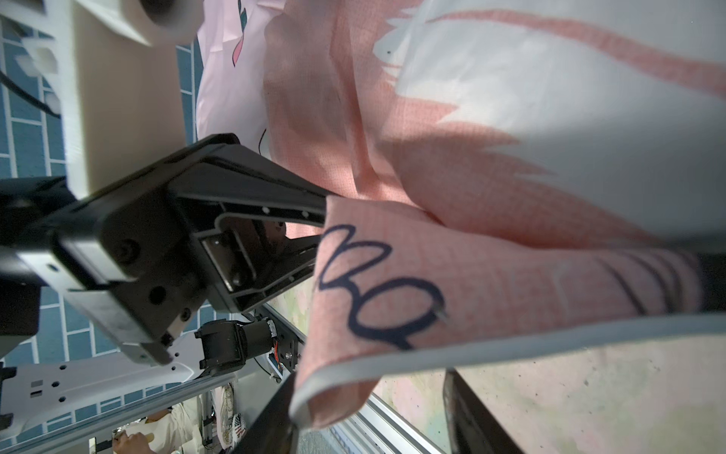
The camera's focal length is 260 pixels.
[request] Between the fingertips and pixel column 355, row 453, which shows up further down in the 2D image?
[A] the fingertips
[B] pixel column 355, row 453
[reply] B
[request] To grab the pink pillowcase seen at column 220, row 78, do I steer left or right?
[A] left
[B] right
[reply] A
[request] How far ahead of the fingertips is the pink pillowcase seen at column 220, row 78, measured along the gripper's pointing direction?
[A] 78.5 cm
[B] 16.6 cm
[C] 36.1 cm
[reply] C
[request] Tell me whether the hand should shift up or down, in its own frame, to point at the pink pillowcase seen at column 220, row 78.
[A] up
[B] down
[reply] A
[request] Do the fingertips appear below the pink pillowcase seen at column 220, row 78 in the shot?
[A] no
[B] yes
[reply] B
